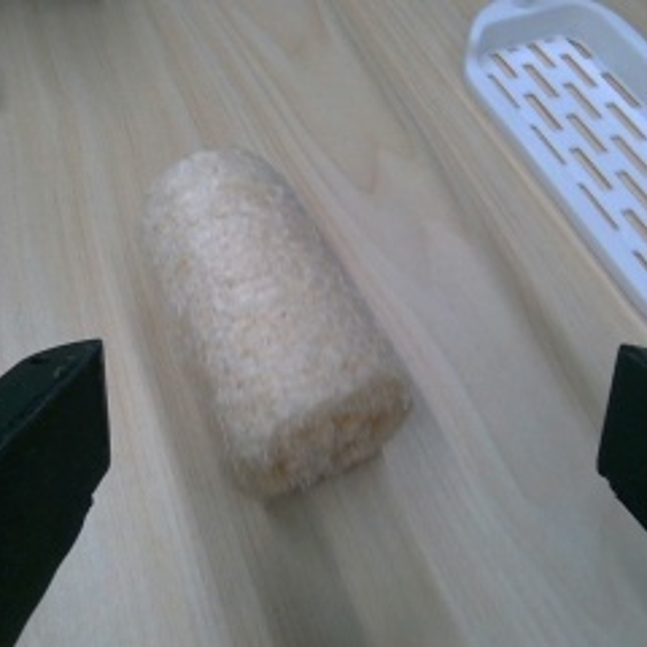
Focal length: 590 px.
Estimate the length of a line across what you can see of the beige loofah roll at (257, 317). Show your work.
Actual span ≈ 3.9 cm
Edges: (193, 343), (348, 281)
Span in the image = √((348 − 193)² + (343 − 281)²) = 167 px
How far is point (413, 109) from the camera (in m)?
0.229
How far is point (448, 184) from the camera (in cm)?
21.0
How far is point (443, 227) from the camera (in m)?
0.201
